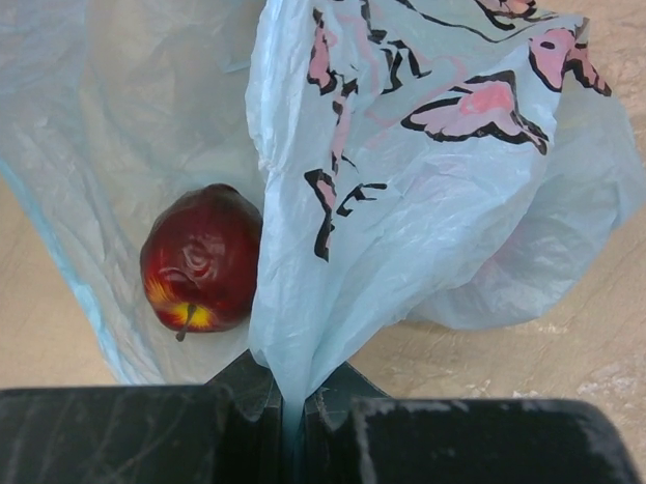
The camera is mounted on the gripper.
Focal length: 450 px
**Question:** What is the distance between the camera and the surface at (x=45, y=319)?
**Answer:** About 12.5in from the camera.

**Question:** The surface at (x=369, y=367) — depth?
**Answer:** About 11.0in from the camera.

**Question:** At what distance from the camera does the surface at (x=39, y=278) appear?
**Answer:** Maybe 12.7in.

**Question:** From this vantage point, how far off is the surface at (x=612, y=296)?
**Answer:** About 10.5in from the camera.

